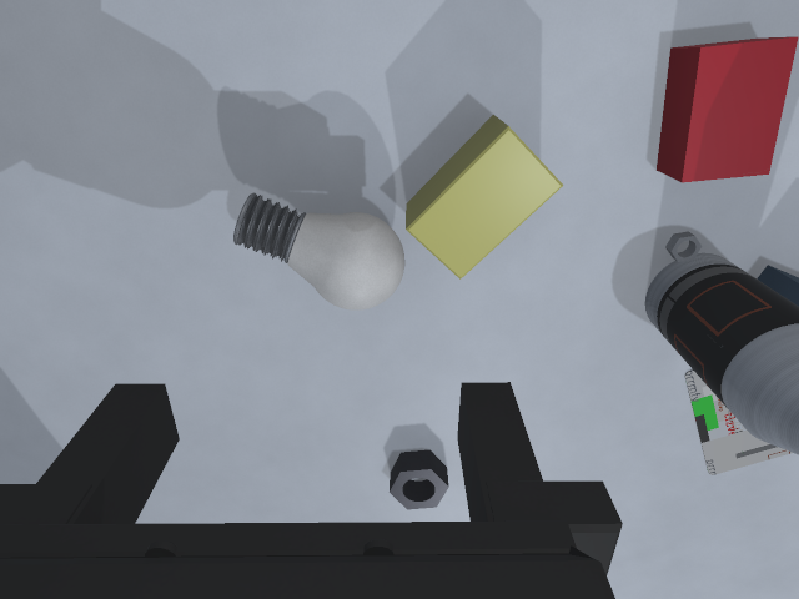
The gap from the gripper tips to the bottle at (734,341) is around 17.2 cm.
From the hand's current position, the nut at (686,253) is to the right.
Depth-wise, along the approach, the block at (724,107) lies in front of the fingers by 11.6 cm.
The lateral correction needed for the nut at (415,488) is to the right.
